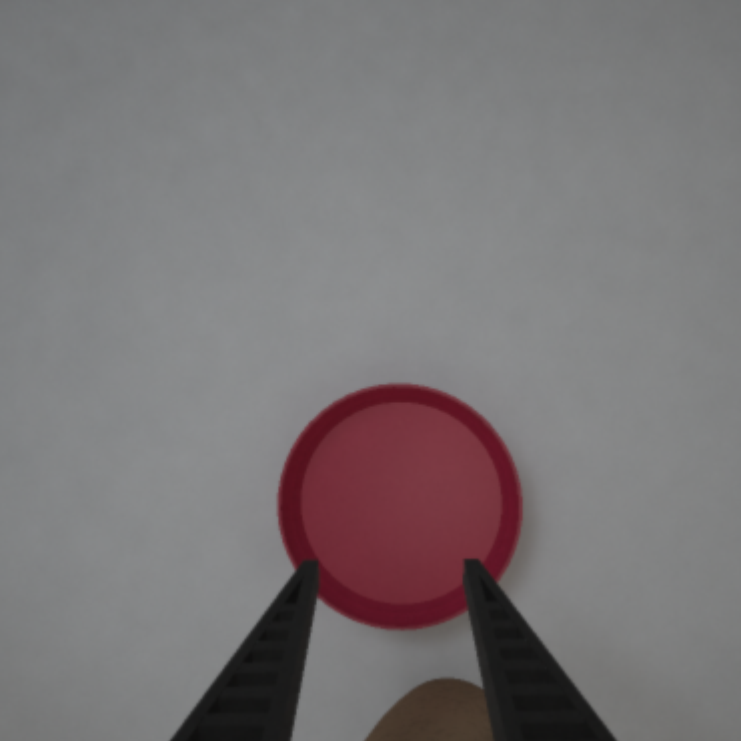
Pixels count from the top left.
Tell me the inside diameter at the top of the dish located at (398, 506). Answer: about 74 mm
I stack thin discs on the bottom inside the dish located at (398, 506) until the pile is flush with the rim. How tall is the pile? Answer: about 9 mm
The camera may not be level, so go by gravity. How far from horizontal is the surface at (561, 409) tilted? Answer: about 0 degrees
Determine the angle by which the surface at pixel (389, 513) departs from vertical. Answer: about 90 degrees
